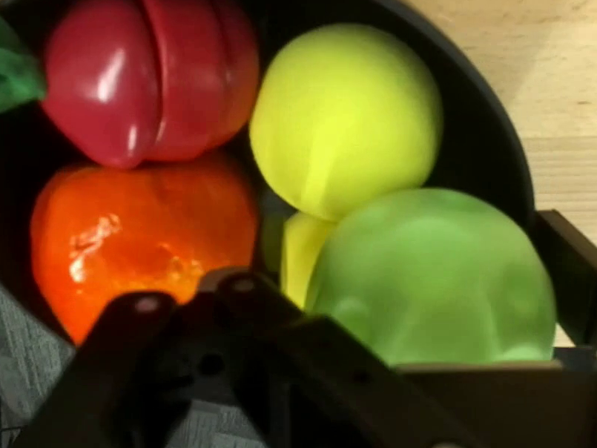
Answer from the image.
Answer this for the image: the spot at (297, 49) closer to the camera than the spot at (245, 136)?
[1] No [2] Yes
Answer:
2
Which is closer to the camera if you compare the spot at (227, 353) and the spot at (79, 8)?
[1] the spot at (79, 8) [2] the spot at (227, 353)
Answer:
2
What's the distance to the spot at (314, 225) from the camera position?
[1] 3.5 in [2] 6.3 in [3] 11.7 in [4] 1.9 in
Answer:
2
